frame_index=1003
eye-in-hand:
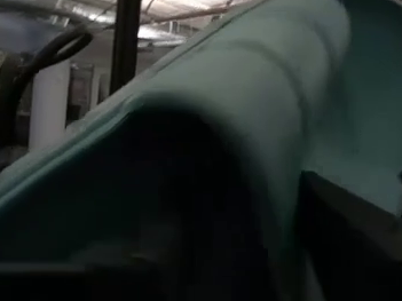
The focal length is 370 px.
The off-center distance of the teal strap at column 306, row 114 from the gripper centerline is 14 mm right.
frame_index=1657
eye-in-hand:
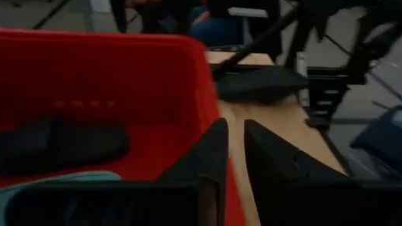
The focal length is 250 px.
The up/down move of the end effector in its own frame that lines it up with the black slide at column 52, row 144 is 171 mm down.
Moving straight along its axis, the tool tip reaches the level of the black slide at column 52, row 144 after 259 mm.
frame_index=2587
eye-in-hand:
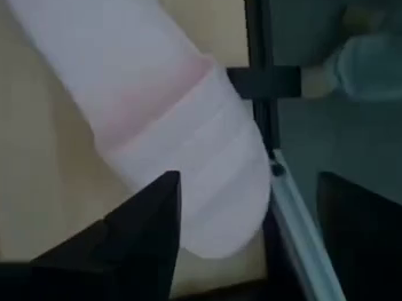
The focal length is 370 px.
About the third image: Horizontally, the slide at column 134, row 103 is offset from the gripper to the left.
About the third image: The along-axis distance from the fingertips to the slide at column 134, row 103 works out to 146 mm.
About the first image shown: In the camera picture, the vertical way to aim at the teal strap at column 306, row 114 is up.
